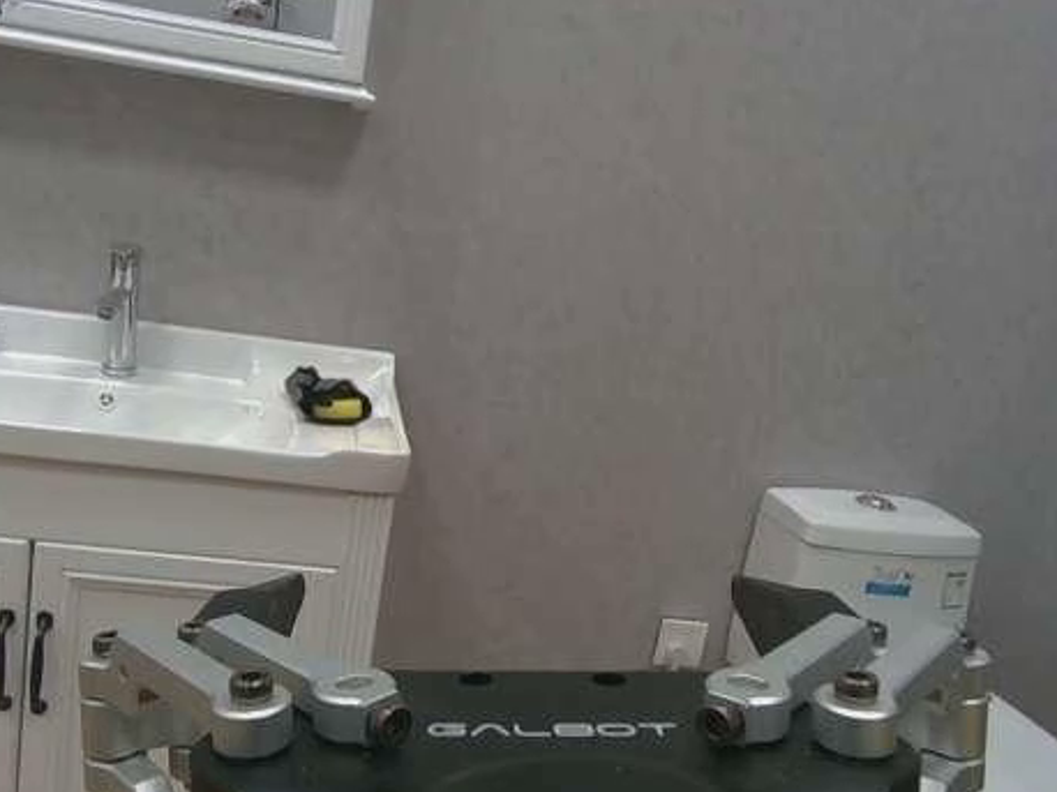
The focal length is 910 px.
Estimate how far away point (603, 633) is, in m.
1.620
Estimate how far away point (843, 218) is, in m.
1.499
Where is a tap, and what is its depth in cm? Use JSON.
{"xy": [121, 303], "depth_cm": 128.9}
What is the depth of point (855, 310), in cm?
154.1
